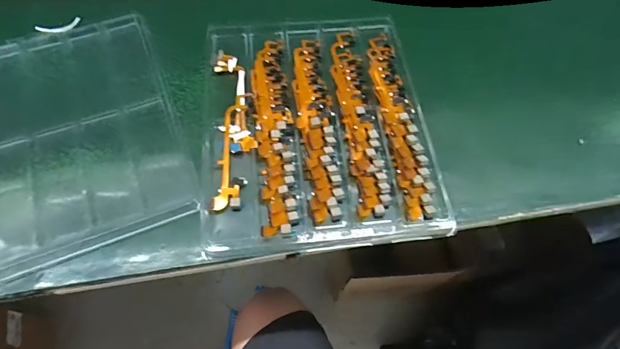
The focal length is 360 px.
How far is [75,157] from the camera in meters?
0.341

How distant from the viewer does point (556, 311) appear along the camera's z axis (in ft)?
2.052

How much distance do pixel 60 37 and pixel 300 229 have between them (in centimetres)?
36.9

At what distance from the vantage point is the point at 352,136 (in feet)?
1.162

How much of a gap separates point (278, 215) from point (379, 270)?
0.736 metres

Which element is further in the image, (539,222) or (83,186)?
(539,222)

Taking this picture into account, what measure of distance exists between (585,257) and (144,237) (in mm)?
665

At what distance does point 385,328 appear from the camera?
0.934m

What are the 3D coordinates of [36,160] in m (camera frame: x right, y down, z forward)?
(-0.256, -0.013, 0.339)

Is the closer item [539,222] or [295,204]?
[295,204]

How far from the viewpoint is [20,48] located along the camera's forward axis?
0.412 meters

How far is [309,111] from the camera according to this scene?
36.6cm

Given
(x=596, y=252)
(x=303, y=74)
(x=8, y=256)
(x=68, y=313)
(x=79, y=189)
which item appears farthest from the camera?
(x=68, y=313)

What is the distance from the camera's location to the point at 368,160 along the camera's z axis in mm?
342

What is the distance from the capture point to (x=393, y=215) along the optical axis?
0.328m

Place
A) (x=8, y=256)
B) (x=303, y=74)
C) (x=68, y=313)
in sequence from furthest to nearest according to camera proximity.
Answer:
(x=68, y=313), (x=303, y=74), (x=8, y=256)

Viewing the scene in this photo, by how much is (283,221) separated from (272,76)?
17.1 centimetres

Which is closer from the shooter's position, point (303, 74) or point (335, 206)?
point (335, 206)

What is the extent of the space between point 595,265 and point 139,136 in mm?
686

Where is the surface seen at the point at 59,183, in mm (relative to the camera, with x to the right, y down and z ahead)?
(-226, 8, 326)

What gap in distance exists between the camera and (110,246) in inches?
11.92

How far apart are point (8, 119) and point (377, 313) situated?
34.34 inches

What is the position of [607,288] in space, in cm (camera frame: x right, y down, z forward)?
(45.4, 17.4, 55.3)
